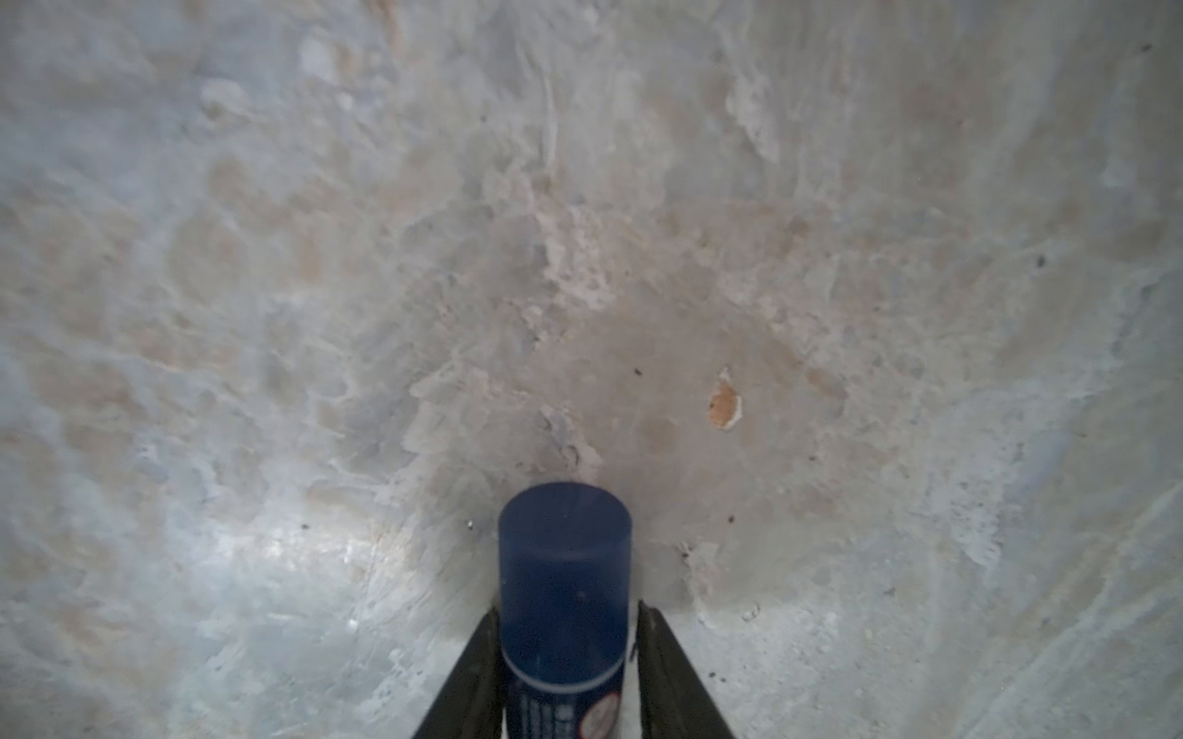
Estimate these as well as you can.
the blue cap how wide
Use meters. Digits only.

0.024

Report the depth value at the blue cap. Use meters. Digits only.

0.078

